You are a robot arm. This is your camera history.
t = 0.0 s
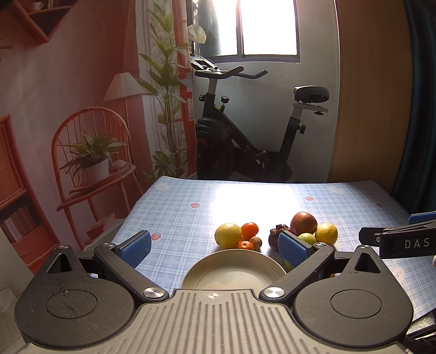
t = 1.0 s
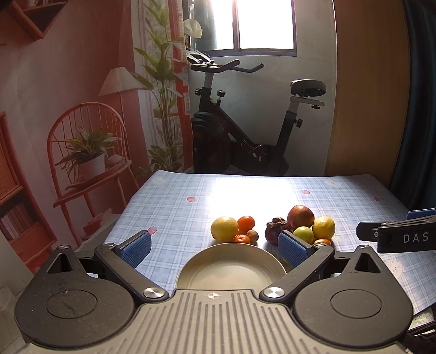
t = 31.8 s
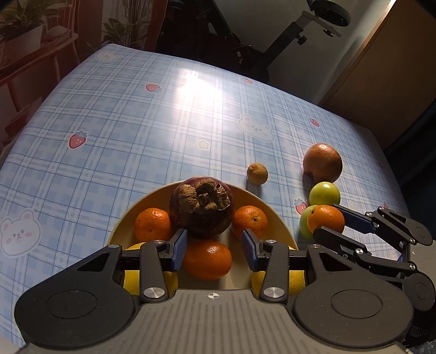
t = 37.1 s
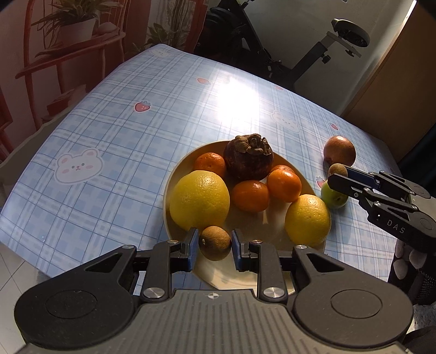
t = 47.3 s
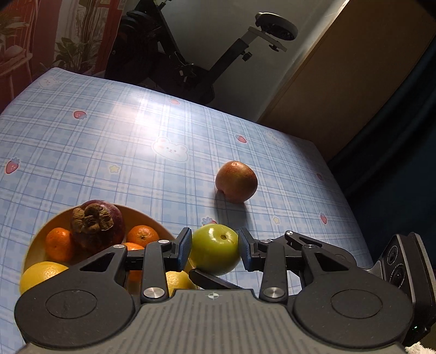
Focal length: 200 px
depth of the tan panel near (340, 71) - 48 centimetres
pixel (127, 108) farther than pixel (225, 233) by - 20 centimetres
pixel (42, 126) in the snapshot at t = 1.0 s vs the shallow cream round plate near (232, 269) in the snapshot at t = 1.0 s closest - The shallow cream round plate near (232, 269) in the snapshot at t = 1.0 s
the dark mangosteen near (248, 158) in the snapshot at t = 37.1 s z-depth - 22 centimetres
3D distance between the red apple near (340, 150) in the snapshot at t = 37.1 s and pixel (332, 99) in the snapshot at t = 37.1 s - 102 centimetres
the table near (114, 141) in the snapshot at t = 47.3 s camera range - 30 centimetres
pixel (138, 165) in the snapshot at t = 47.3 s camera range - 29 centimetres
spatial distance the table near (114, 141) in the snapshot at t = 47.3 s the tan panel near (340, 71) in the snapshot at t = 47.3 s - 66 centimetres
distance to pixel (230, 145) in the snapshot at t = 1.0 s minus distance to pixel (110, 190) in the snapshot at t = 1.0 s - 45 centimetres
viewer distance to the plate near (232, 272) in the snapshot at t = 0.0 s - 37 centimetres
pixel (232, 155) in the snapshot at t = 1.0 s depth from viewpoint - 139 centimetres
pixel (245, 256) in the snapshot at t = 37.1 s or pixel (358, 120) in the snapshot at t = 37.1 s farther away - Pixel (358, 120) in the snapshot at t = 37.1 s
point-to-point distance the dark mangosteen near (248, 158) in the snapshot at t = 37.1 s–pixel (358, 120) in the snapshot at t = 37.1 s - 67 centimetres
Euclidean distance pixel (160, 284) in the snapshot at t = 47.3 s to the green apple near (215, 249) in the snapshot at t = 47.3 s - 8 centimetres
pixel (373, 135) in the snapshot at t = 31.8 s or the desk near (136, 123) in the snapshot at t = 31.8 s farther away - Pixel (373, 135) in the snapshot at t = 31.8 s
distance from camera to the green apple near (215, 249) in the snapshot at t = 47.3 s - 14 centimetres
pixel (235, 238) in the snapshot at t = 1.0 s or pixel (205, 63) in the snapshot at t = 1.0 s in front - Pixel (235, 238) in the snapshot at t = 1.0 s
